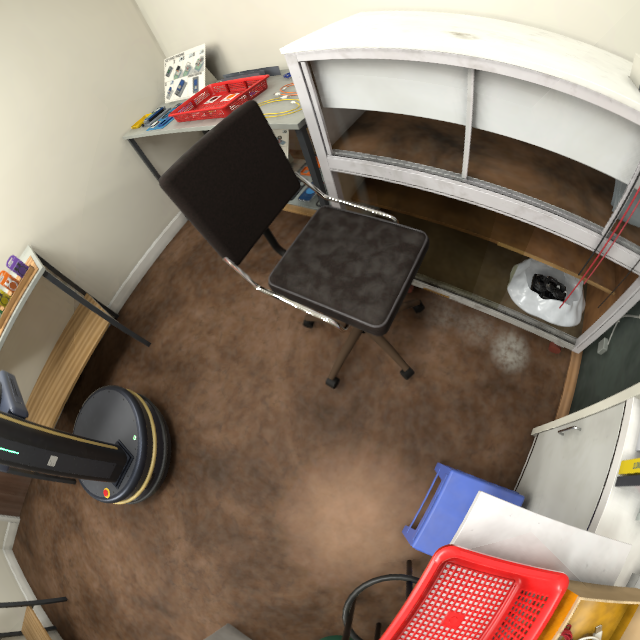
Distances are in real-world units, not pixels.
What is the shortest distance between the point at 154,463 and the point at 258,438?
1.607ft

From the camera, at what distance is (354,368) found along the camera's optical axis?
4.295ft

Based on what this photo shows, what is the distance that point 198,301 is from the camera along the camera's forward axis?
1.695 meters

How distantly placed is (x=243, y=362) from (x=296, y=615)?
118.6 centimetres

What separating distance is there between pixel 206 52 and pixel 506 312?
2020mm

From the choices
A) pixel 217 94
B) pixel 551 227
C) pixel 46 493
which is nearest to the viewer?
pixel 551 227

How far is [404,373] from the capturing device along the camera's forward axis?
1.197 metres

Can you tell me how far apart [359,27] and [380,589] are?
1857 mm

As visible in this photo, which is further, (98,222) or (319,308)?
(98,222)

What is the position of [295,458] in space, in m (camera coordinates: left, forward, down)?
(0.100, 1.192, 0.566)

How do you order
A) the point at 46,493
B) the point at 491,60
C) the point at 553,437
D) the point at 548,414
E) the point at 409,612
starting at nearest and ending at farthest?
the point at 409,612 < the point at 491,60 < the point at 553,437 < the point at 548,414 < the point at 46,493

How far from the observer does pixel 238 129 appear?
0.716 m

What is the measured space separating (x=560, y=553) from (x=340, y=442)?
3.174 feet

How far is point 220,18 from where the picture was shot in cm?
97.4

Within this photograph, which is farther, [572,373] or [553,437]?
[572,373]

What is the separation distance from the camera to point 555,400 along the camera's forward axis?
1.017 meters

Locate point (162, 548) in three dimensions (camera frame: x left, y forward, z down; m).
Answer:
(0.762, 1.095, 1.105)

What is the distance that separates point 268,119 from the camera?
0.899 meters

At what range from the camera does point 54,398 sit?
4.133 ft

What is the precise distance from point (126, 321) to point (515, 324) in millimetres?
2187

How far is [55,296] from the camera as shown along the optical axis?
4.624ft

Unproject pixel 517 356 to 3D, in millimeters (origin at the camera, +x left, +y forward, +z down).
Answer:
(-842, 1146, 156)
